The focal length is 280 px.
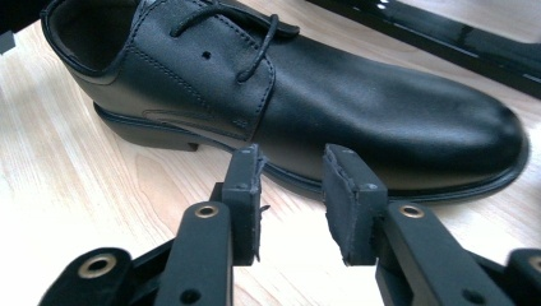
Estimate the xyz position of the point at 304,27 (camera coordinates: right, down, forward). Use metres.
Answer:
(0.033, -0.119, 0.263)

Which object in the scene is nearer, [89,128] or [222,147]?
[222,147]

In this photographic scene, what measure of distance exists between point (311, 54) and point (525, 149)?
0.366 feet

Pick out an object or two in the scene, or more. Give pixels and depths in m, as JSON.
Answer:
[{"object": "shoe", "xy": [357, 107], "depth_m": 0.130}]

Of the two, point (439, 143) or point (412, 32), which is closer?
point (439, 143)

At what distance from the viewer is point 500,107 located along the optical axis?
13.4 centimetres

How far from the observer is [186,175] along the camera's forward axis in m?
0.205

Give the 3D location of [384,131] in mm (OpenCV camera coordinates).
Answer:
(50, -9, 120)

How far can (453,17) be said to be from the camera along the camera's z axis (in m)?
0.232

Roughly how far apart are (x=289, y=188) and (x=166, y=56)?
0.105 m

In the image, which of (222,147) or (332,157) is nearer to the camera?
(332,157)

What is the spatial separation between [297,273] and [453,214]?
0.095m

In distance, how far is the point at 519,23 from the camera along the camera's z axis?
21.6 cm

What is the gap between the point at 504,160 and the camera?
0.124 metres

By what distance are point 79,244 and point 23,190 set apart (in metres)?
0.086

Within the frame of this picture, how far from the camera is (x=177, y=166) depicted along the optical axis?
0.211 meters

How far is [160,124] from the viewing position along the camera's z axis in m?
0.190

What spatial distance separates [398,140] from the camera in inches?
4.73
